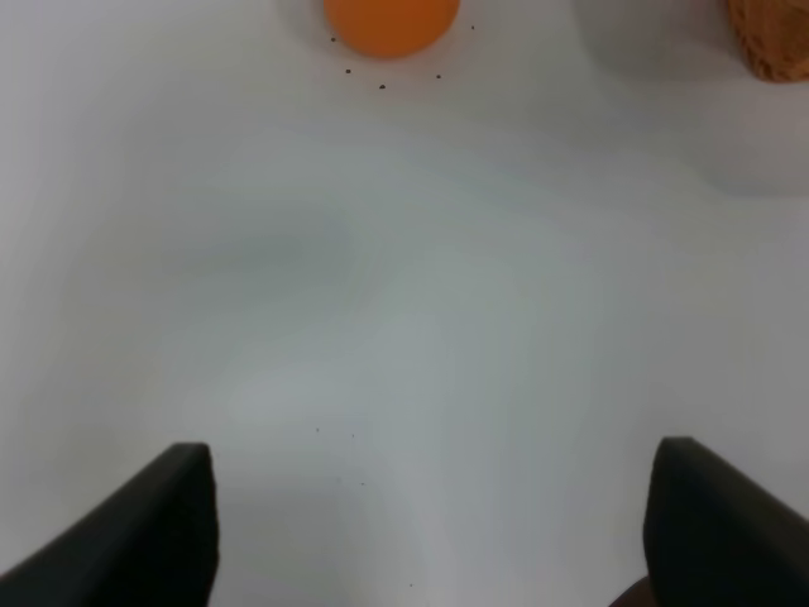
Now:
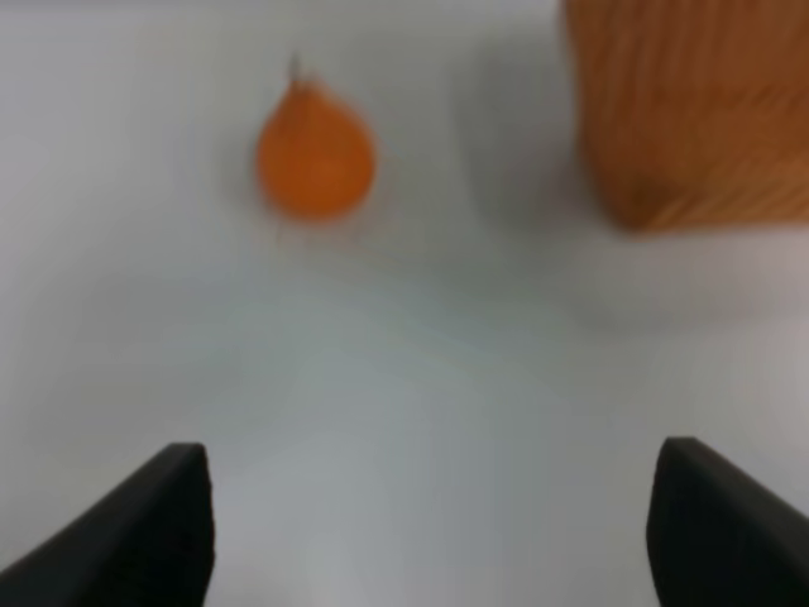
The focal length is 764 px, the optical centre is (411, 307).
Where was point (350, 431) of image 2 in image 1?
[422, 319]
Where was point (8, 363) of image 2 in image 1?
[47, 233]
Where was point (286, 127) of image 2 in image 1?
out of view
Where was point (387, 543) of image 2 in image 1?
[462, 442]
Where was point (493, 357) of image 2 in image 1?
[585, 237]
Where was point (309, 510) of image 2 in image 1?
[377, 403]
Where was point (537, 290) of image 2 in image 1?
[640, 157]
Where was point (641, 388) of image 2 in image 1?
[758, 276]
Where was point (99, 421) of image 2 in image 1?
[148, 300]
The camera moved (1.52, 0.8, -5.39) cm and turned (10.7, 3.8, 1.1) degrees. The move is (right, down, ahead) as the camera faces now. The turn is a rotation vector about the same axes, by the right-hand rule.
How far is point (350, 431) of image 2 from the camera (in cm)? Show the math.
In image 1: (422, 319)
Lens distortion: small
Without the rotation = (422, 319) rotated by (-10.7, -3.8, -1.1) degrees = (372, 464)
Shift in y = 464 - 431 = 33 px
Pixels from centre = 464 - 307 = 157 px
Depth = (focal length * move down - pixels from centre * move ahead) / shift = (764 * 0.8 - 157 * (-5.39)) / 33 = (611.2 - (-846.23)) / 33 = 1457.43 / 33 = 44.2 cm
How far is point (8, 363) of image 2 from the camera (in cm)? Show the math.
In image 1: (47, 233)
Lens distortion: small
Without the rotation = (47, 233) rotated by (-10.7, -3.8, -1.1) degrees = (-18, 384)
Shift in x = -18 - 8 = -26 px
Pixels from centre = -18 - 411 = -429 px
Depth = (focal length * move right - pixels from centre * move ahead) / shift = (764 * 1.52 - (-429) * (-5.39)) / (-26) = (1161.28 - 2312.31) / (-26) = -1151.03 / (-26) = 44.3 cm
